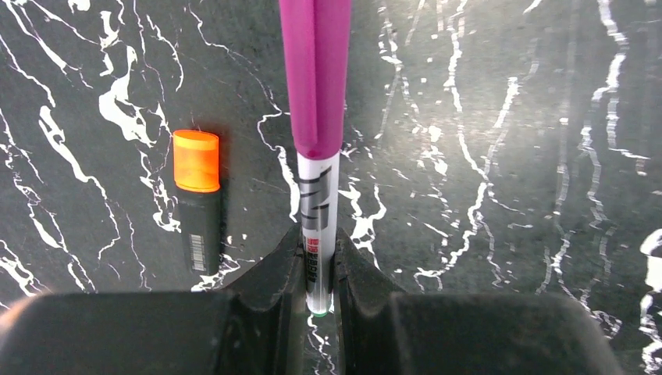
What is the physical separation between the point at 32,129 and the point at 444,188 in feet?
0.870

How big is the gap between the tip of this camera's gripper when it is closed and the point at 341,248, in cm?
3.8

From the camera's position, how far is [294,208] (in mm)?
224

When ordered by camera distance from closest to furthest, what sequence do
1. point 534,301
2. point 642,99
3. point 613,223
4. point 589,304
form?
point 534,301 → point 642,99 → point 613,223 → point 589,304

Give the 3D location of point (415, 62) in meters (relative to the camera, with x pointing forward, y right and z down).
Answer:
(0.177, 0.048, -0.068)

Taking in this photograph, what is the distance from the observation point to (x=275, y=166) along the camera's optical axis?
21.1 centimetres

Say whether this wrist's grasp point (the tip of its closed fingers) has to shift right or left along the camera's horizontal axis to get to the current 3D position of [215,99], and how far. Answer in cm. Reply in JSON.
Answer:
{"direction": "left", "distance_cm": 6.1}

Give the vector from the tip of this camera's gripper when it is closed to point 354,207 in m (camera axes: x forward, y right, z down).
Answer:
(0.070, 0.022, -0.007)

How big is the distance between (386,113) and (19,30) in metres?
0.211

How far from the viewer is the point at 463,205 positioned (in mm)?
212

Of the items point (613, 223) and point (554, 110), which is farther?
point (613, 223)

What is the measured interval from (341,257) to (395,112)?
0.113 meters

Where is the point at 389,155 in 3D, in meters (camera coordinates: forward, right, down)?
(0.202, 0.038, -0.021)

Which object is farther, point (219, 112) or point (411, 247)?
point (411, 247)

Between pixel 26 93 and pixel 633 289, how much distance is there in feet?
1.363

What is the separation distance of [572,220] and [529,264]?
3.9cm

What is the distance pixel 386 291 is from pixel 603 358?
0.162 feet

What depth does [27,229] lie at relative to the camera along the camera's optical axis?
0.253 meters

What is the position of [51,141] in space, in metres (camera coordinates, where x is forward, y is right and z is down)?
(0.217, -0.179, -0.032)

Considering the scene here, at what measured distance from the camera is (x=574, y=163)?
0.635ft

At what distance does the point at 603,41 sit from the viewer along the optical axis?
0.542 feet

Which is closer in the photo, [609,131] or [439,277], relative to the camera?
[609,131]

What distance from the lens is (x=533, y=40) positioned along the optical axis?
16.7 cm

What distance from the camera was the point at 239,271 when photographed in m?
0.254

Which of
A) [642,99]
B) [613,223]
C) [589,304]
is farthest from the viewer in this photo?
[589,304]

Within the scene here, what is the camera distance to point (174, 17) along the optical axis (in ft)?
0.582

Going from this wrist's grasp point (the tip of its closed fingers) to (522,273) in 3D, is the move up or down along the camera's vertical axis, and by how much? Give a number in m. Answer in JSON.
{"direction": "down", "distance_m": 0.040}
